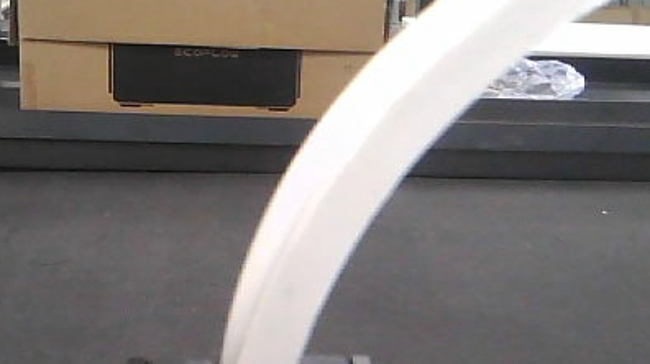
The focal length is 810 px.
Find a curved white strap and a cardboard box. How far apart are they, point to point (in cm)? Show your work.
Curved white strap: pixel (427, 76), depth ≈ 8.3 cm
Cardboard box: pixel (132, 23), depth ≈ 98.3 cm
Offset in the image plane ≈ 23.0 cm
Depth offset = 98.3 − 8.3 = 90.0 cm
Total distance = √(offset in the image plane² + depth offset²) = √(23.0² + 90.0²) = 92.9 cm
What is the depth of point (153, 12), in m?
0.982
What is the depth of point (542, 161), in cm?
104.6
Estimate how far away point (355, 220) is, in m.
0.085
